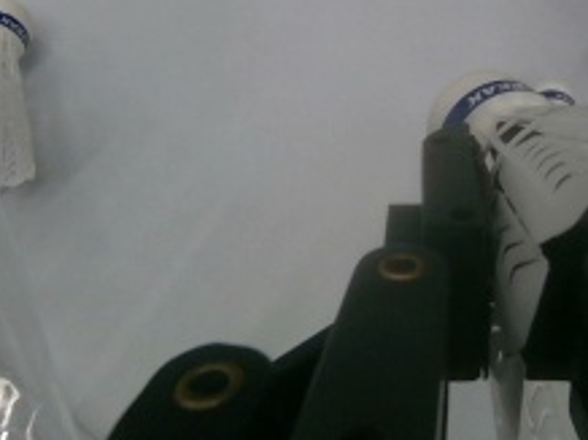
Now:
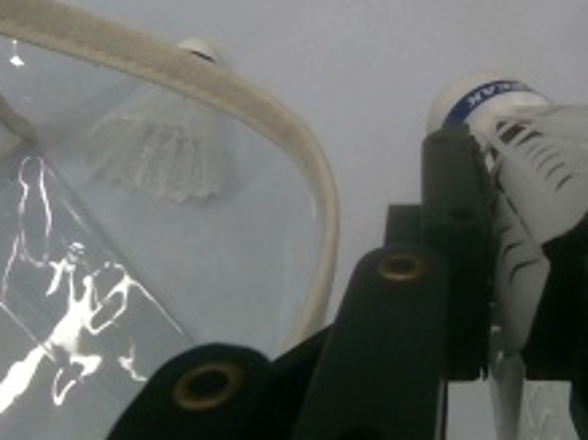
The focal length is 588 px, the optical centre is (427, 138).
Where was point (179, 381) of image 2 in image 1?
on the gripper
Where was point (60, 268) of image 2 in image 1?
out of view
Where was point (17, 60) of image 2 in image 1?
out of view
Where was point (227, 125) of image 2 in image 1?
[49, 100]
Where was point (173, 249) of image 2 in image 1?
out of view
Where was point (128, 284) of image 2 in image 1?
out of view
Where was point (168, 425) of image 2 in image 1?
on the gripper
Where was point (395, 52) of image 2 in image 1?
out of view
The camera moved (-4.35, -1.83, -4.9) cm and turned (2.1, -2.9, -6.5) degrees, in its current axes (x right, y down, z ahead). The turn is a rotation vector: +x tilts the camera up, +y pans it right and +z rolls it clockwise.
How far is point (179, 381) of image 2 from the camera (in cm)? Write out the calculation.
Same point in image 1: it moves with the camera, so can't triangulate
Depth by eye ≈ 5.8 cm
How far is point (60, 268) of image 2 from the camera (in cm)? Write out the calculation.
Same point in image 1: out of view, so can't triangulate
Depth by eye ≈ 26.7 cm
